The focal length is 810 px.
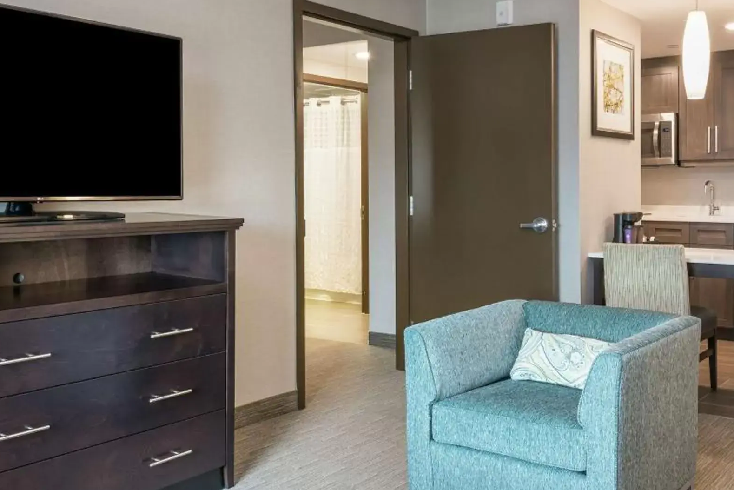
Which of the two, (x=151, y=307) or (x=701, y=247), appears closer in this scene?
(x=151, y=307)

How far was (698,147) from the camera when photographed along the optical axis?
6.11 meters

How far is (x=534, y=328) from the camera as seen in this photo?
2925mm

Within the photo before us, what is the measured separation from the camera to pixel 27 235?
2.54 m

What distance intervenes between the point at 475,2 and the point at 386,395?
2384mm

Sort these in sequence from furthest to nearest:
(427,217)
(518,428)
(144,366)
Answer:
(427,217), (144,366), (518,428)

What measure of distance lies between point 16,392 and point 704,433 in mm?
2840

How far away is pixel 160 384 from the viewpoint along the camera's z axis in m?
2.91

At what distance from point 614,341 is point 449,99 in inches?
95.9

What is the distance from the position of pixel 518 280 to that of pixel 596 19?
1.55 m

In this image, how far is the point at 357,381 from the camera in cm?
485

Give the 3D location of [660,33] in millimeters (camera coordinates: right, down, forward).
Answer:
(2023, -1462, 5398)

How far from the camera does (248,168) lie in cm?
393

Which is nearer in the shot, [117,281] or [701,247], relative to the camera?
[117,281]

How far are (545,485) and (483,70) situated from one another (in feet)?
9.65

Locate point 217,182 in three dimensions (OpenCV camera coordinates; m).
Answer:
(-0.67, -0.28, 3.78)

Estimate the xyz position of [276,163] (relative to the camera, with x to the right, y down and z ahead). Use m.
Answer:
(-0.43, -0.40, 4.06)

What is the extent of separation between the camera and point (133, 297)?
2.81m

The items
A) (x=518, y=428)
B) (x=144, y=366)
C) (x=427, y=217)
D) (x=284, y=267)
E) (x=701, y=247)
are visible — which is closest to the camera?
(x=518, y=428)

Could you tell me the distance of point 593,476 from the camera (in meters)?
2.15

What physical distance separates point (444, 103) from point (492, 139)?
404 millimetres

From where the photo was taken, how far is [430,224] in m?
4.90

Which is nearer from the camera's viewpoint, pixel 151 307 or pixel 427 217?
pixel 151 307
